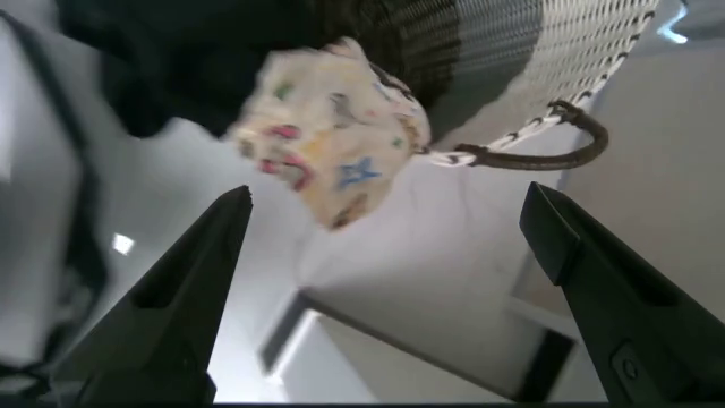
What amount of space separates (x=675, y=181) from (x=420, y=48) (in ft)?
2.183

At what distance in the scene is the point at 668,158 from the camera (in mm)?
851

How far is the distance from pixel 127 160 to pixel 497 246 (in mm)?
843

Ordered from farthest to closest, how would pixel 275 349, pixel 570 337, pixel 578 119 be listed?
pixel 570 337
pixel 275 349
pixel 578 119

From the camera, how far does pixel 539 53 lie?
0.506m

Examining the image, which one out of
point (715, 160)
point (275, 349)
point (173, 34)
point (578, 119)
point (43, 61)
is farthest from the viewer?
point (715, 160)

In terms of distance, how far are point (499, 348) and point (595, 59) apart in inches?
32.09

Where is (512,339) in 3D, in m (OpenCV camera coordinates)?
(0.423, 0.373, 1.006)

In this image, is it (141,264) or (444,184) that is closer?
(141,264)

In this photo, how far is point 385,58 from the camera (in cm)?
70.8

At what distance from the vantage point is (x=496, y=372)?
0.998 meters

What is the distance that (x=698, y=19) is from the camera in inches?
43.93

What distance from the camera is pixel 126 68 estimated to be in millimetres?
265

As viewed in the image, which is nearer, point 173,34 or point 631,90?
point 173,34

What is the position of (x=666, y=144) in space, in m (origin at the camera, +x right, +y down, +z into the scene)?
(0.739, -0.144, 0.869)

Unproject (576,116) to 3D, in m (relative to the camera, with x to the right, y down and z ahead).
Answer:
(0.210, -0.085, 0.352)

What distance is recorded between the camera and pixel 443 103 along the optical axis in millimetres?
599

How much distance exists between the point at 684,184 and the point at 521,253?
0.385 m

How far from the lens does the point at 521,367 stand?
1.035 meters

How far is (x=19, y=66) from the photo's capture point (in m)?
0.520

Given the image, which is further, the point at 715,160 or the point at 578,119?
the point at 715,160

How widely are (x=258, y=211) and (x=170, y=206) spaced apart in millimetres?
149

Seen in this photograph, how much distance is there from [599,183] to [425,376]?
69.1cm
